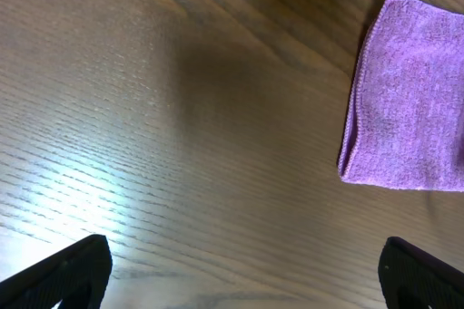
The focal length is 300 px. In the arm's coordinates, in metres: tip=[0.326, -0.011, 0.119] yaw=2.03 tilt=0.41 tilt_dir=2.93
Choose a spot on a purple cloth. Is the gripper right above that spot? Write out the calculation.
Purple cloth: at (438, 127)
Spot straight below the gripper: (194, 168)
Offset right in the image ≈ 0.216 m
Offset up in the image ≈ 0.030 m
Image right, in the arm's axes = (cos(yaw), sin(yaw)) = (cos(2.03), sin(2.03)) = (-0.443, 0.896)
Image up, in the arm's axes = (-sin(yaw), cos(yaw)) = (-0.896, -0.443)
Move = offset right × image right + offset up × image up = 0.216 × (-0.443, 0.896) + 0.030 × (-0.896, -0.443) = (-0.123, 0.180) m
Goal = tip + move = (0.326, -0.011) + (-0.123, 0.180) = (0.203, 0.169) m
Distance to move = √((-0.123)² + 0.180²) = 0.218 m
Lined up (within 0.02 m)? 0.218 ≥ 0.02, so no
